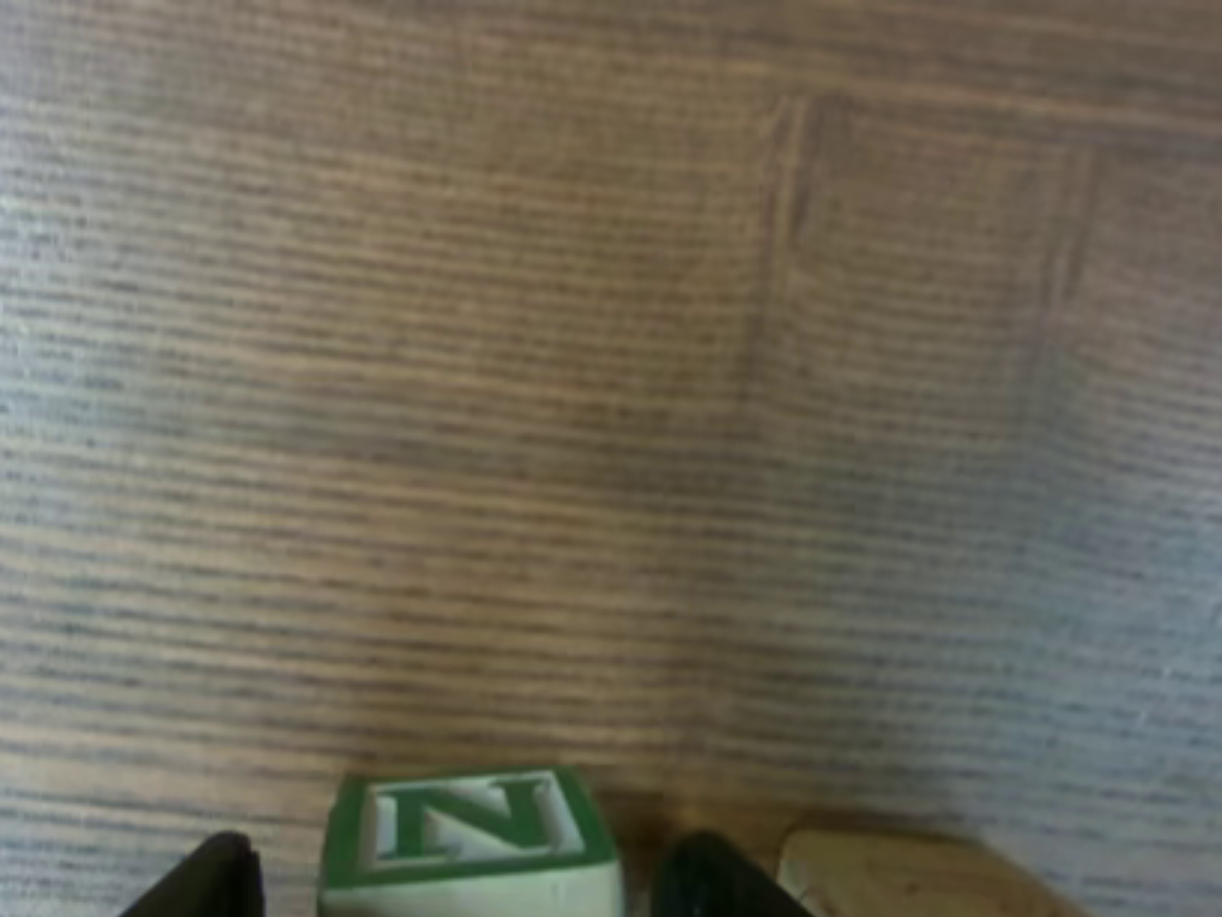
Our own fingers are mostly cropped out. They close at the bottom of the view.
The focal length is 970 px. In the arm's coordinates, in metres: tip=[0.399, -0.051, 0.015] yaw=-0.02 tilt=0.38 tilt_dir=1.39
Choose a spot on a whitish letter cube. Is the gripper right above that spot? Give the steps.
Whitish letter cube: at (467, 879)
Spot straight below the gripper: (466, 883)
Error right in the image ≈ 0.000 m
Error up in the image ≈ 0.002 m
Image right, in the arm's axes = (cos(yaw), sin(yaw)) = (cos(-0.02), sin(-0.02)) = (1.000, -0.020)
Image up, in the arm's axes = (-sin(yaw), cos(yaw)) = (0.020, 1.000)
Move = error right × image right + error up × image up = 0.000 × (1.000, -0.020) + 0.002 × (0.020, 1.000) = (0.000, 0.002) m
New position = tip + move = (0.399, -0.051) + (0.000, 0.002) = (0.399, -0.049) m
Length of the move = √(0.000² + 0.002²) = 0.002 m
Lined up (within 0.02 m)? 0.002 < 0.02, so yes
